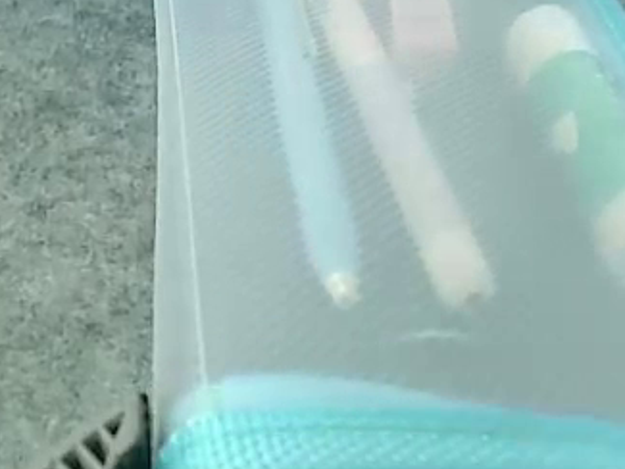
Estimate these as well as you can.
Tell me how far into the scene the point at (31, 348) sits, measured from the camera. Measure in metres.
About 0.204 m from the camera.

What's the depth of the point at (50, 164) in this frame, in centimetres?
I'd estimate 23.2 cm.

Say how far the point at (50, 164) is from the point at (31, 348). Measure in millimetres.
roughly 54 mm

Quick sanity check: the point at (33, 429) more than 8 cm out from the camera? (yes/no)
Yes

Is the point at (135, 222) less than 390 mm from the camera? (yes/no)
Yes

